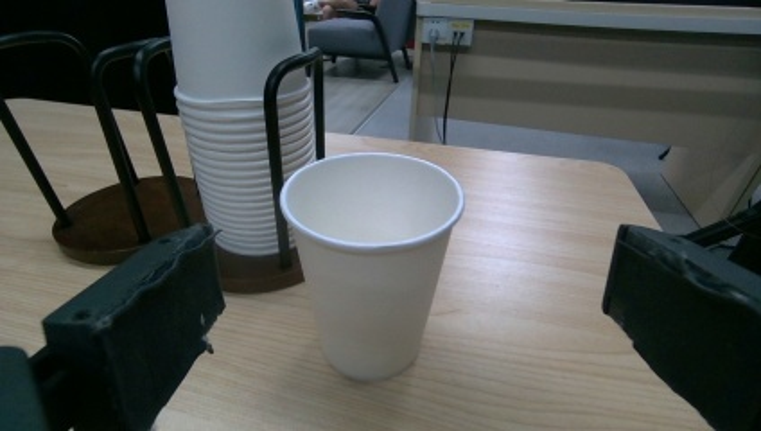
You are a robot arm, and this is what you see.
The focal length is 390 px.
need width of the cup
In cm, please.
6.1
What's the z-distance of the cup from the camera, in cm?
13.5
